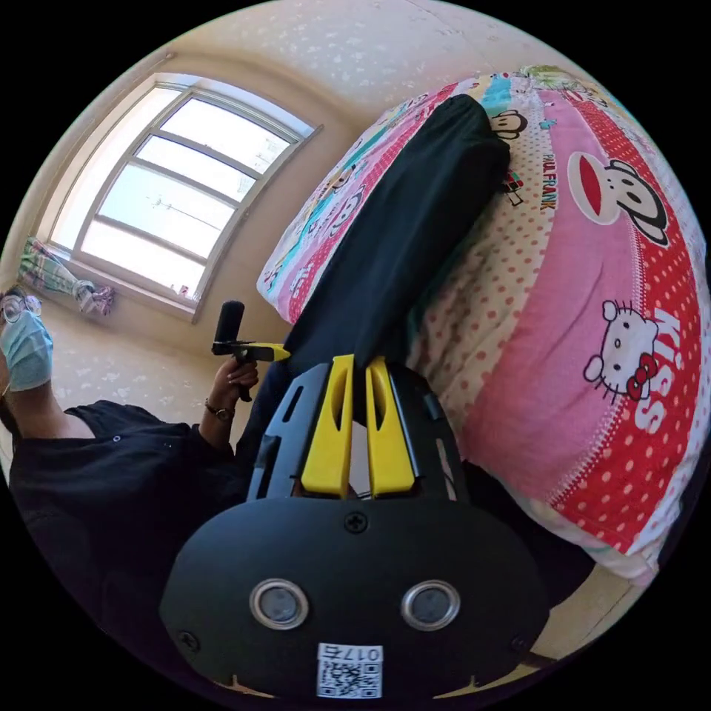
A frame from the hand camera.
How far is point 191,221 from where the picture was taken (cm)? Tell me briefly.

Along the camera's viewing axis, point 191,221 is 110.6 cm out.

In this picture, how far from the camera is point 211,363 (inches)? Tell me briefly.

Point 211,363 sits 57.2 in from the camera.

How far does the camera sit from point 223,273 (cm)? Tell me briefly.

Seen from the camera, point 223,273 lies at a depth of 127.3 cm.

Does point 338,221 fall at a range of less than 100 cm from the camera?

yes

